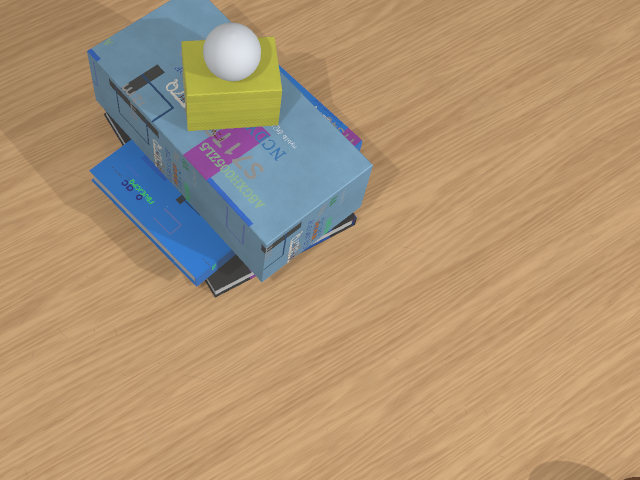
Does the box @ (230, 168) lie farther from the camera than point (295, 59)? no
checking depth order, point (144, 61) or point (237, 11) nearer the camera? point (144, 61)
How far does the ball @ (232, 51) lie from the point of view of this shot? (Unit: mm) 715 mm
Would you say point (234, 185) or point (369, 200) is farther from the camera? point (369, 200)
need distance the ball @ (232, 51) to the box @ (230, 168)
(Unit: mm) 101 mm
